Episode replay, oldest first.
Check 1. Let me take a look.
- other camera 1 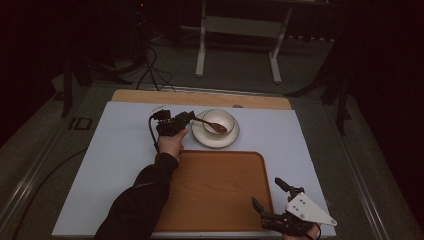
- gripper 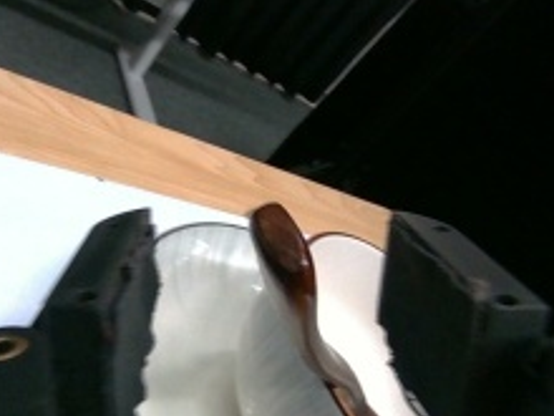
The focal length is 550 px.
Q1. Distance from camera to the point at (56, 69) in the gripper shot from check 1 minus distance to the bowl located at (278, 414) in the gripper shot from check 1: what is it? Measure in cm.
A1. Roughly 135.7 cm.

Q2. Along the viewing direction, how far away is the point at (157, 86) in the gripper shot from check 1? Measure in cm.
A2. It's about 185.1 cm away.

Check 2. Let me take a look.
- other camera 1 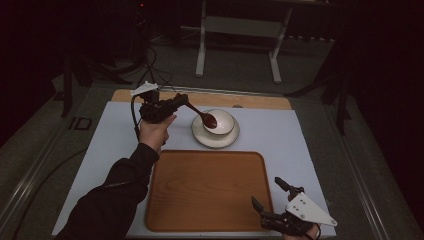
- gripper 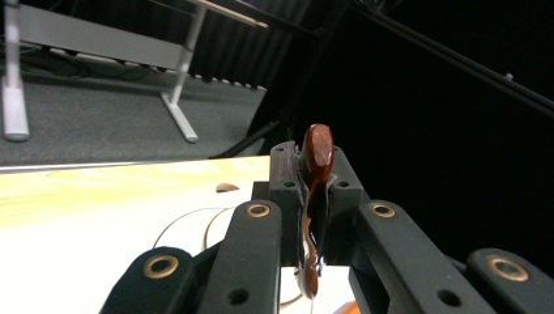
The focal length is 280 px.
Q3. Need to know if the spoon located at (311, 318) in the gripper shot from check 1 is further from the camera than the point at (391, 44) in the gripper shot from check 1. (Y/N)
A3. N

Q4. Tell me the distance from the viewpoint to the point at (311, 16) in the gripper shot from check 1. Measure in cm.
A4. I'd say 242.0 cm.

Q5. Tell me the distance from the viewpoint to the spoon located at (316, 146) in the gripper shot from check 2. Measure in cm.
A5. 8.4 cm, roughly.

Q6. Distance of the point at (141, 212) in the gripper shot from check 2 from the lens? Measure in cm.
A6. I'd say 34.2 cm.

